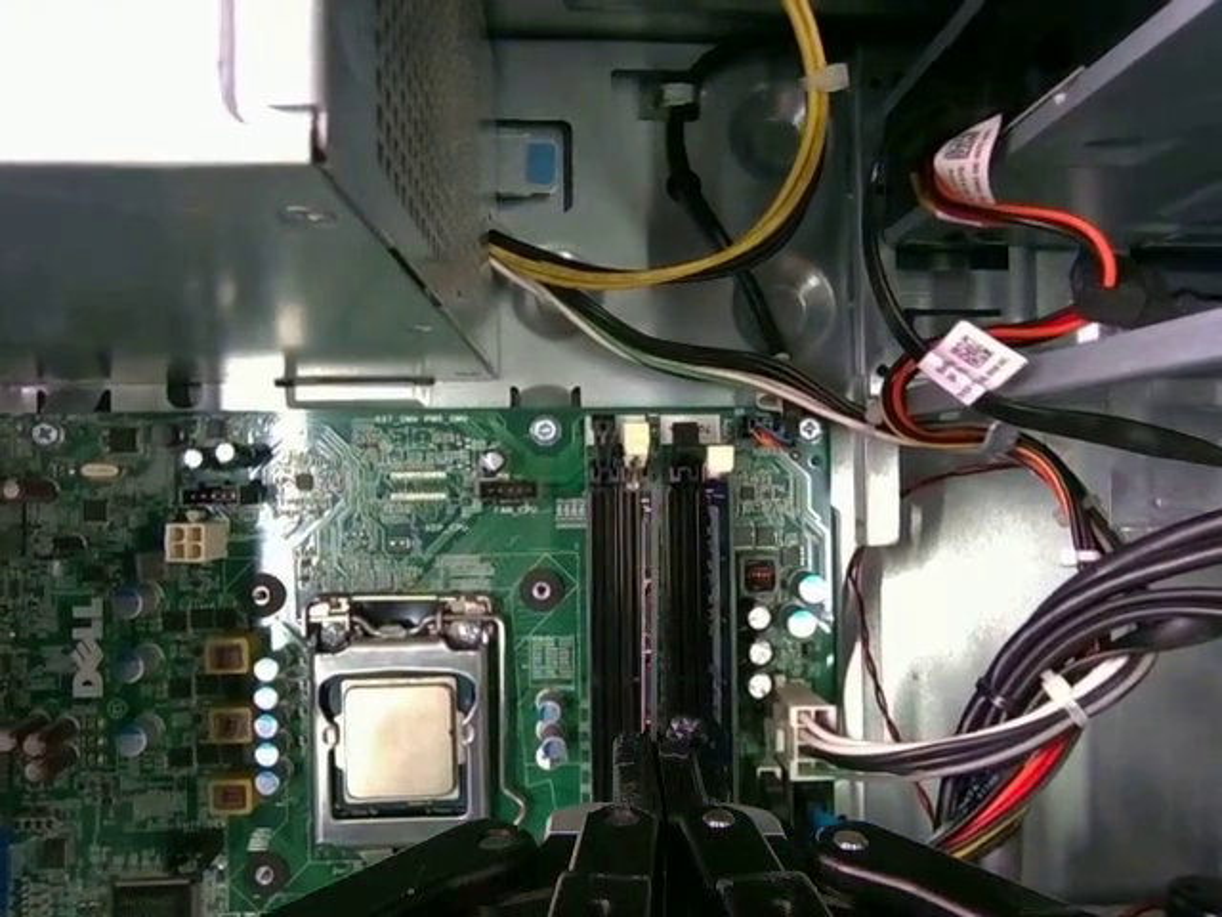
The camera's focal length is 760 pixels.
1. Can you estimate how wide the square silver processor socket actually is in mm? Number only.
30
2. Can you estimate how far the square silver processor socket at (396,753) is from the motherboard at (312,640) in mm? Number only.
37
